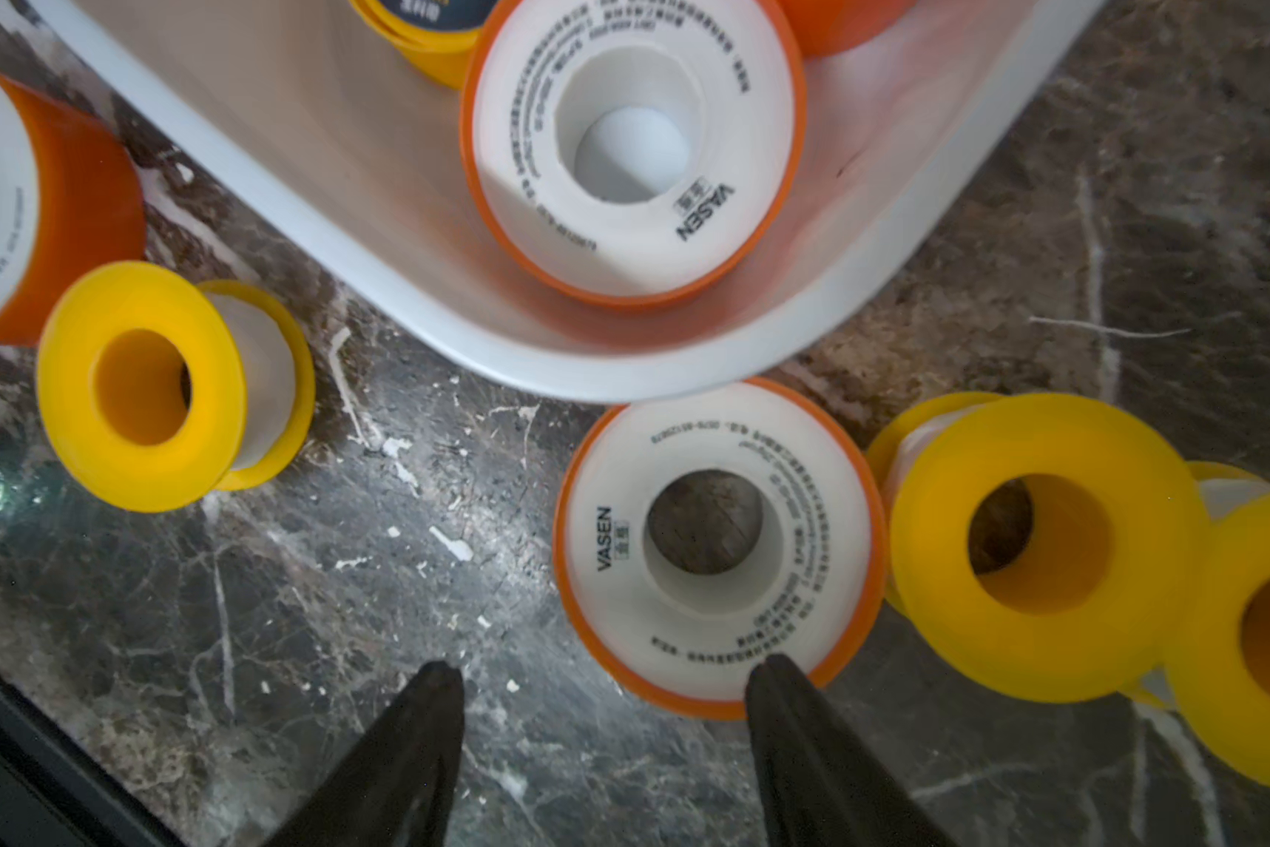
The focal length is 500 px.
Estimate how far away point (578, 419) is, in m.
0.14
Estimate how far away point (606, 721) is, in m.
0.14
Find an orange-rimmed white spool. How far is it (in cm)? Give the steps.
Location: (678, 632)
Edges: (559, 588), (884, 520)
Size in the image = √((884 - 559)² + (588 - 520)²) = 332 px
Real size ≈ 7.2 cm
Distance from the camera = focal length × real size / size in the image = 500 × 7.2 / 332 = 10.8 cm
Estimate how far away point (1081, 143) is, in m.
0.12
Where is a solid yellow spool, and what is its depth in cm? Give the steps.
Location: (1053, 629)
Edges: (976, 680), (1114, 408)
Size in the image = √((1114 - 976)² + (680 - 408)²) = 305 px
Real size ≈ 5.7 cm
Distance from the camera = focal length × real size / size in the image = 500 × 5.7 / 305 = 9.3 cm
